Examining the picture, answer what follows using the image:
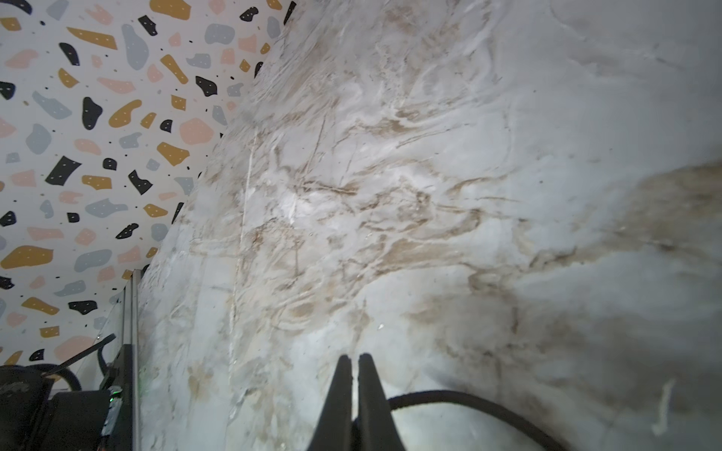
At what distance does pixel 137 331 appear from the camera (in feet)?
1.344

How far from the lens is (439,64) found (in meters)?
0.204

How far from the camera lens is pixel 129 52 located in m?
0.457

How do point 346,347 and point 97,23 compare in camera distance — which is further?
point 97,23

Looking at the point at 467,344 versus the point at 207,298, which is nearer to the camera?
the point at 467,344

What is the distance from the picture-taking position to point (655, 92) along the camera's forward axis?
11.3 cm

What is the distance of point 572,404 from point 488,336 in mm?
33

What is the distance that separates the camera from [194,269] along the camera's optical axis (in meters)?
0.356

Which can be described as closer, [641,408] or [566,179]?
[641,408]

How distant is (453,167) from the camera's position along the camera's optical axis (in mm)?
161

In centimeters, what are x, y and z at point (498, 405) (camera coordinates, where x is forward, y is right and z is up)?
(10.7, 6.0, -7.2)

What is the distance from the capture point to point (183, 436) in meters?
0.234

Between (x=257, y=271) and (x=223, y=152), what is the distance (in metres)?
0.313

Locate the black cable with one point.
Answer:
(449, 395)

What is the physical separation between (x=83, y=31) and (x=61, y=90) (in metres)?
0.098

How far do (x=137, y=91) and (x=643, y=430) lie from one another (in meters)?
0.707

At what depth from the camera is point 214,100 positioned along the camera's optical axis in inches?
21.84

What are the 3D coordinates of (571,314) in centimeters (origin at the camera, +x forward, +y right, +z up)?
(10.3, 8.8, -3.5)
